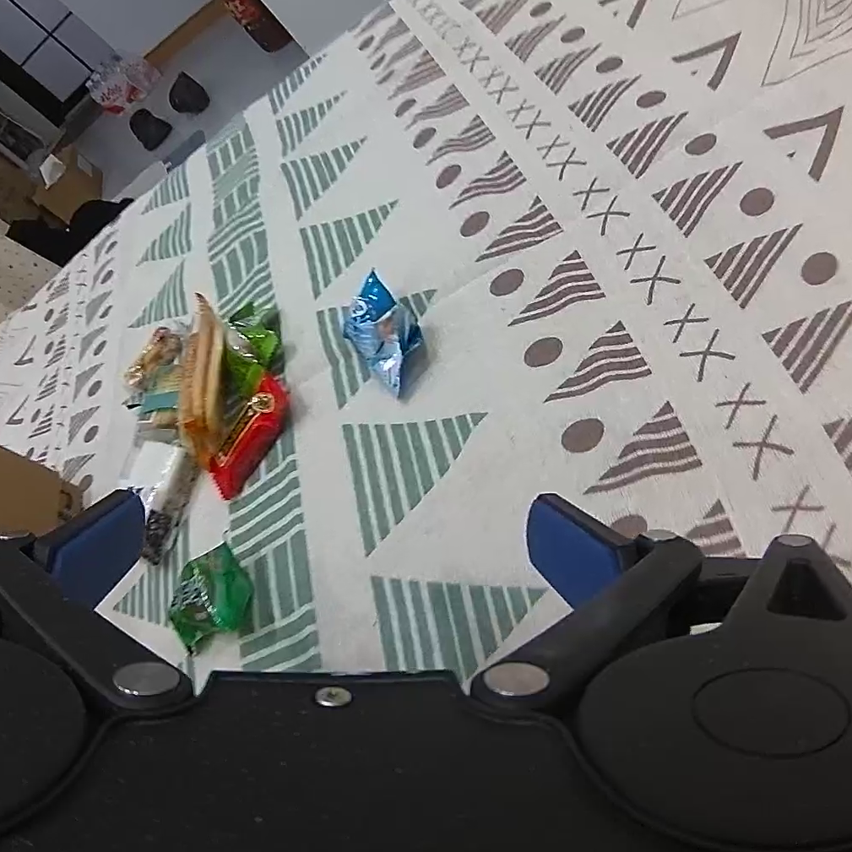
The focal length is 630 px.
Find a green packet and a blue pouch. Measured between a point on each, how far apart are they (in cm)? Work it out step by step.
Green packet: pixel (214, 591), depth: about 27.8 cm
Blue pouch: pixel (382, 332), depth: about 30.6 cm
Gap in the image plane: about 14.6 cm
Depth gap = 30.6 - 27.8 = 2.8 cm
Distance = sqrt(gap in the image plane^2 + depth gap^2) = sqrt(14.6^2 + 2.8^2) = 14.9 cm
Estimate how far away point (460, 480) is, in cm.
26.1
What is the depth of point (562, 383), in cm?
25.4
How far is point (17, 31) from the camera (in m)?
2.721
